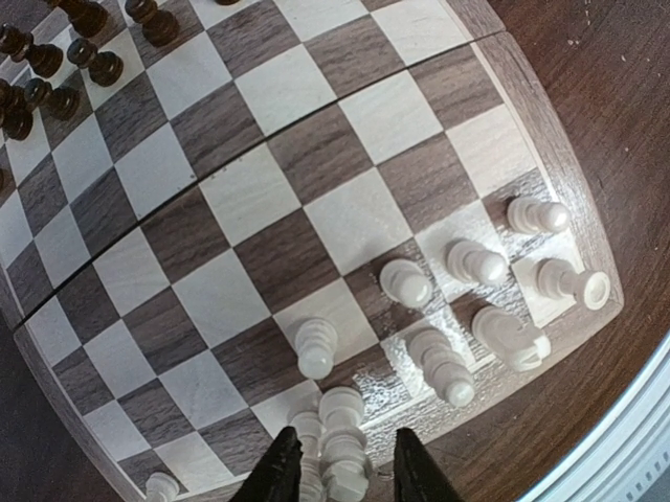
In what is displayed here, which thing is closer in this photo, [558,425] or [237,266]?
[237,266]

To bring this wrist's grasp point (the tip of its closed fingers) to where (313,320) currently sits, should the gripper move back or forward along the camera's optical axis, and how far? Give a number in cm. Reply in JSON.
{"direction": "forward", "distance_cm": 3.8}

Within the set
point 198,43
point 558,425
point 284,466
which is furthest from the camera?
point 558,425

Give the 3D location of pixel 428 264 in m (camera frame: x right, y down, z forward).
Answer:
(0.032, 0.001, 0.131)

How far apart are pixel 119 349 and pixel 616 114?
0.934 feet

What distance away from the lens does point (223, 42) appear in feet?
0.391

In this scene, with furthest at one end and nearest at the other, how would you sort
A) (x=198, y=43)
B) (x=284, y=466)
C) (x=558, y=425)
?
(x=558, y=425) > (x=198, y=43) > (x=284, y=466)

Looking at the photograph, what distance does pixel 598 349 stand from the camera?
0.538ft

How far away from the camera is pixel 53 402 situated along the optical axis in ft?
0.438

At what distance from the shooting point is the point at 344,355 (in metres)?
0.134

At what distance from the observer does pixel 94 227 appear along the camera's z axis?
125 mm

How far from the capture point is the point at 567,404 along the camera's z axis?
6.58 inches

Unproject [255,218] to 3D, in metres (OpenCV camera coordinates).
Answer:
(-0.033, -0.016, 0.127)

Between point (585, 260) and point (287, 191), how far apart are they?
0.430ft

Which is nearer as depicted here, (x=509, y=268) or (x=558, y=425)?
(x=509, y=268)

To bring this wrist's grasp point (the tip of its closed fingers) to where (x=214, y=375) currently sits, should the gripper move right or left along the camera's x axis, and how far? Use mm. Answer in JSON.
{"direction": "left", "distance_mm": 55}

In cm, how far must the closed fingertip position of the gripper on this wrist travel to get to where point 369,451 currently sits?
5.6

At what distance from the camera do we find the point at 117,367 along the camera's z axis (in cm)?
13.2

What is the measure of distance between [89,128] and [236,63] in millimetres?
73

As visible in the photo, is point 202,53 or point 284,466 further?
point 202,53

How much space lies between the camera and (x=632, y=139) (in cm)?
15.2

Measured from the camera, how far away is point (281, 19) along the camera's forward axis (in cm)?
11.9

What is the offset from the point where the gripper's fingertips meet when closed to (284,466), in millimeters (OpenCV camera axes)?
(-15, -5, -22)

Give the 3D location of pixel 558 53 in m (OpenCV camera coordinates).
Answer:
(0.117, -0.113, 0.146)

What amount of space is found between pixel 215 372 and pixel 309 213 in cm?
7.5

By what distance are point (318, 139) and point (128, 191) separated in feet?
0.265

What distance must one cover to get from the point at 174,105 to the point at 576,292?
6.65 inches
